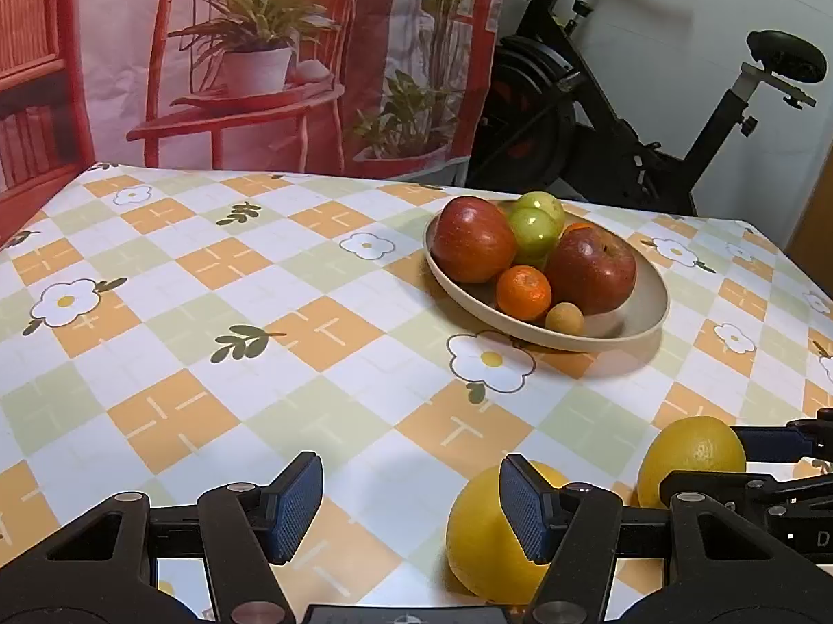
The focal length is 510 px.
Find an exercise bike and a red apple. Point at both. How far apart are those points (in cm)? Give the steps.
Exercise bike: at (530, 138), depth ≈ 134.2 cm
Red apple: at (473, 246), depth ≈ 33.0 cm
Gap in the image plane ≈ 60.0 cm
Depth gap = 134.2 − 33.0 = 101.2 cm
Distance = √(gap in the image plane² + depth gap²) = √(60.0² + 101.2²) = 117.6 cm
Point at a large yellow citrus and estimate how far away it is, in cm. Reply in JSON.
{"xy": [485, 555], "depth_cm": 17.3}
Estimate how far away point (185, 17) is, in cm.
61.4
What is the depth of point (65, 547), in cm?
7.1
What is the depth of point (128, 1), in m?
0.528
